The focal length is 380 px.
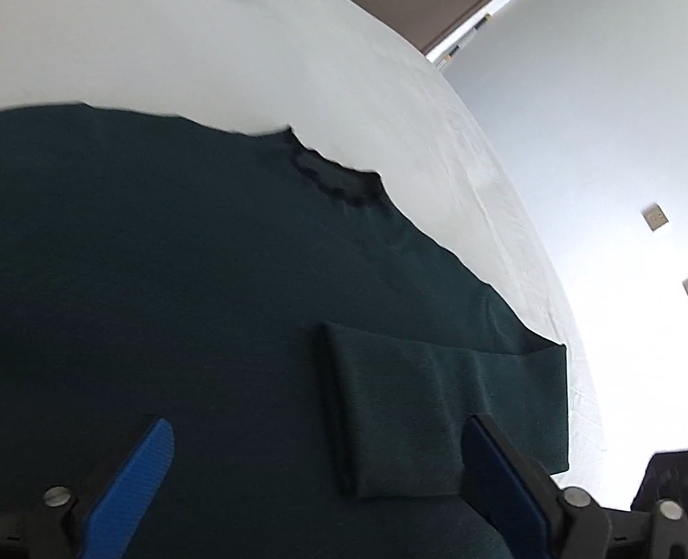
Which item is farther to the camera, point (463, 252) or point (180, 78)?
point (463, 252)

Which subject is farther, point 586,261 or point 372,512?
point 586,261

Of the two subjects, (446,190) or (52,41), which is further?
(446,190)

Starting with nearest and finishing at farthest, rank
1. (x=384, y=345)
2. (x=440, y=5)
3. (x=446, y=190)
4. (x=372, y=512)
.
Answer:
(x=372, y=512), (x=384, y=345), (x=446, y=190), (x=440, y=5)

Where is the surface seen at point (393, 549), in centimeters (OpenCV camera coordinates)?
(3.2, 15.4, 17.9)

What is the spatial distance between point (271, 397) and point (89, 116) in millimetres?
199

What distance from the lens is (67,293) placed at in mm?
130

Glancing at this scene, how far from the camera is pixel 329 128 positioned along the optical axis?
389mm

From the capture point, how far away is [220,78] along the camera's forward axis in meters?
0.313

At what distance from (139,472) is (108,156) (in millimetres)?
173

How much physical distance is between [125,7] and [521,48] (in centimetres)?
203.9

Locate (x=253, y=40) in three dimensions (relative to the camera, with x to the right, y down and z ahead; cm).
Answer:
(-10.6, -30.1, 40.4)

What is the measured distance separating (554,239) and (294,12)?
4.362 ft

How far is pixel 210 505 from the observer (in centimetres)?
13.4

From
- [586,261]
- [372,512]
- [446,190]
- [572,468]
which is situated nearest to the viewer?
[372,512]

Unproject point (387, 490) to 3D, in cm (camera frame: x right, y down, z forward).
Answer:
(2.7, 12.0, 19.6)

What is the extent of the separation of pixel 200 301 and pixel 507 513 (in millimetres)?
157

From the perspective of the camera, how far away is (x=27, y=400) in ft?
0.328

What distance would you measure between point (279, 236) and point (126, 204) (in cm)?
9.8

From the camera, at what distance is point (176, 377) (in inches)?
5.91

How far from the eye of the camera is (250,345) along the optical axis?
0.187 metres

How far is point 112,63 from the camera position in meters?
0.233

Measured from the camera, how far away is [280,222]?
24.7 centimetres
